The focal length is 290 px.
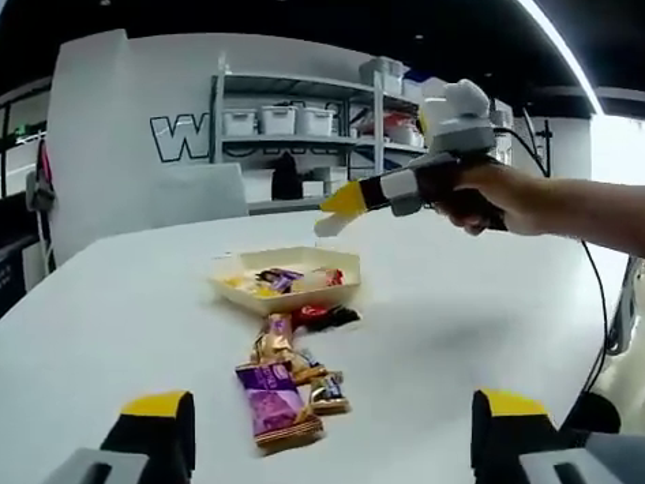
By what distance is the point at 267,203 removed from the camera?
2.290 metres

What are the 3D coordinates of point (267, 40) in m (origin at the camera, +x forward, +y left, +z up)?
(2.552, 0.607, 2.228)

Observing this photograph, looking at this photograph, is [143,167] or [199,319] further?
[143,167]

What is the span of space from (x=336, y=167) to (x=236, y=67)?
154.8 centimetres

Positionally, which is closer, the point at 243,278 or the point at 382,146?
the point at 243,278

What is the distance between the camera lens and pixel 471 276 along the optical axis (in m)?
0.434

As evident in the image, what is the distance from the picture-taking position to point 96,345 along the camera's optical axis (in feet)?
0.753

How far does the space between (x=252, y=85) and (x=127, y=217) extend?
1631mm

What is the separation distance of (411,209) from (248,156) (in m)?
2.701

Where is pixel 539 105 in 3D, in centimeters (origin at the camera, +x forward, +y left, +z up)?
(375.2, -394.0, 265.8)

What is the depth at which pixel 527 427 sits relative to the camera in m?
0.060

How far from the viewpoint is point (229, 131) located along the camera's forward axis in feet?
6.912

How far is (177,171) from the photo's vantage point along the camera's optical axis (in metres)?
1.196

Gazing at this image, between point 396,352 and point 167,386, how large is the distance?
0.204 m

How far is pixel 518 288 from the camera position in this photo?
0.369m

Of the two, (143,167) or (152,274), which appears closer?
(152,274)

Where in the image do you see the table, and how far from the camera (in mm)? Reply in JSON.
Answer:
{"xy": [94, 337], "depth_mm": 246}

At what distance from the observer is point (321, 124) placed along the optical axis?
2.357 meters

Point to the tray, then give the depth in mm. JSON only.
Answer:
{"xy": [284, 271], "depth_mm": 407}
